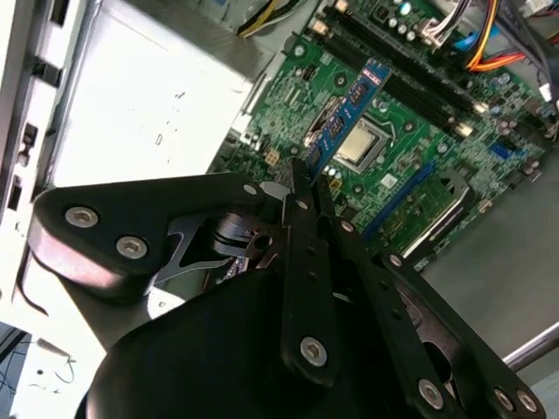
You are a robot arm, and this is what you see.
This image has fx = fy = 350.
> Is the point at [322, 348] nearer to the camera than the point at [204, 197], or the other way round?
The point at [322, 348].
> Looking at this photo, what's the depth of the point at [103, 302]? No need to be exact. Spell it out.
Seven centimetres.
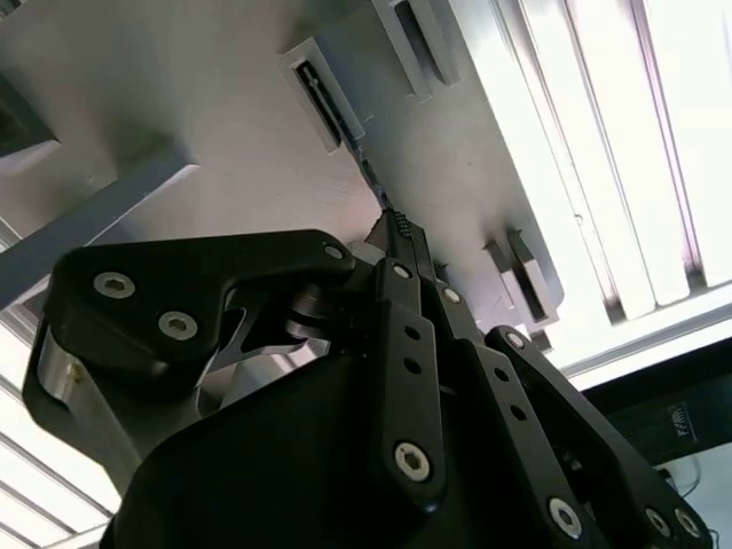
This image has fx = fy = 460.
> Is the point at [117, 165] nearer to the camera than the point at [60, 494], or the other way round?
The point at [117, 165].
> Looking at this photo, what's the depth of the point at [195, 81]? No need to be exact. Spell it out.
Seventeen centimetres.
